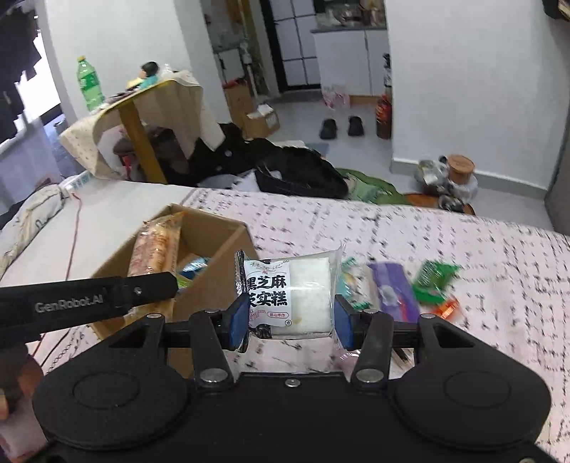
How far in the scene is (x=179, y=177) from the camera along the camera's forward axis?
1456 mm

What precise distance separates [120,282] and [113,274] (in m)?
0.26

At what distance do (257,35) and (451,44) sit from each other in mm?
2551

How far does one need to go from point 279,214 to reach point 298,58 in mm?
2944

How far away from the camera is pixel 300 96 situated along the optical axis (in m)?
2.71

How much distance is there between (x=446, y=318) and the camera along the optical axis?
233 millimetres

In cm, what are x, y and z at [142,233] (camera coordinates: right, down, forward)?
(-11.9, -0.1, 18.7)

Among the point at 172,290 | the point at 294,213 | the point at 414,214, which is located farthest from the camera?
the point at 294,213

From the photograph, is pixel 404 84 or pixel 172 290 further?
pixel 404 84

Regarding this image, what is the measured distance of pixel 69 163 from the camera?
1.81m

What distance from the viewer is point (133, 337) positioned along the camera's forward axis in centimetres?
7.2

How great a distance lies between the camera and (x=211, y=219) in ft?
1.08

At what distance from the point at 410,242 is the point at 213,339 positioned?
32.8cm

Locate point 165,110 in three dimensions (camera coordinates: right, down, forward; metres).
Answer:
(-0.617, -0.606, 1.085)

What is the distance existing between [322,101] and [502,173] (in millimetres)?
1892

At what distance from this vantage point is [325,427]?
4.1cm

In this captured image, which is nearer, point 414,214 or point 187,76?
point 414,214

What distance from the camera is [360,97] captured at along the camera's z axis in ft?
7.11

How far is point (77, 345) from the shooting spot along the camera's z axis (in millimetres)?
288

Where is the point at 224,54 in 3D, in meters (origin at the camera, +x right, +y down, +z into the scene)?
(-0.698, -1.844, 2.203)

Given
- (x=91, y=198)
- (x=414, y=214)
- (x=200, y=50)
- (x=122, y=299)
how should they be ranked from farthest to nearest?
1. (x=200, y=50)
2. (x=91, y=198)
3. (x=414, y=214)
4. (x=122, y=299)

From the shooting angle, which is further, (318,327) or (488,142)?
(488,142)

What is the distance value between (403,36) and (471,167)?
2.133 feet
